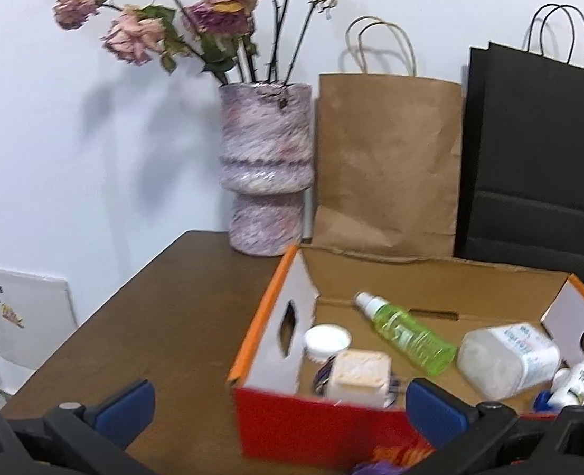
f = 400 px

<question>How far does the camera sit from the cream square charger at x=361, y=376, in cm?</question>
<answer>Around 26.9cm.</answer>
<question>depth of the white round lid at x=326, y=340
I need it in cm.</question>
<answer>It's 34.3cm away.</answer>
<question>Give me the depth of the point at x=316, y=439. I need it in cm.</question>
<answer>I'd say 21.4cm.</answer>
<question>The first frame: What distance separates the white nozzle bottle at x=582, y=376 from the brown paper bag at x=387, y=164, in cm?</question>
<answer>approx 36.7cm</answer>
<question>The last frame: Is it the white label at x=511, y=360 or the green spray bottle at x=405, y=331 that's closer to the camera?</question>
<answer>Should be the white label.</answer>
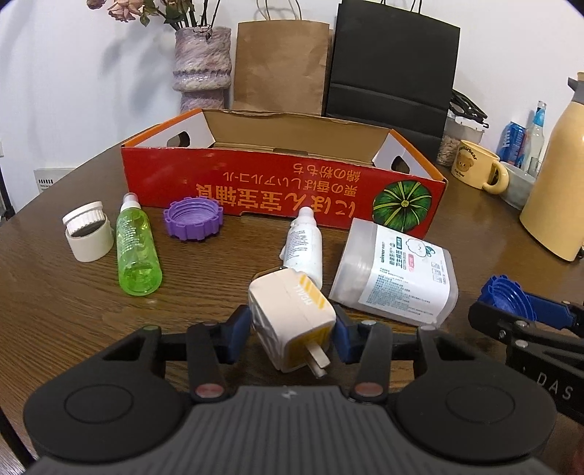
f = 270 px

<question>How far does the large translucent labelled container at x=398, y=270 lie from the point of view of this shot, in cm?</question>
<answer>Close to 15.7cm.</answer>
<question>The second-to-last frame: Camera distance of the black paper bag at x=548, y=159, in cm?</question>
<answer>Around 43.6cm.</answer>
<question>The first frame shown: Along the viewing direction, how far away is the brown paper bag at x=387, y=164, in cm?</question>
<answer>52.7cm or so.</answer>
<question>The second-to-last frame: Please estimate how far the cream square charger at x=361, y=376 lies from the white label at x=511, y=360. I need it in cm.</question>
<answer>Somewhere around 12.9cm.</answer>
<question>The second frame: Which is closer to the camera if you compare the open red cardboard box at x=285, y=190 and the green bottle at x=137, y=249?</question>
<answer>the green bottle</answer>
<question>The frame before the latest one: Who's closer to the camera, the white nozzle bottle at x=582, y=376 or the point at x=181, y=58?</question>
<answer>The closer one is the white nozzle bottle at x=582, y=376.</answer>
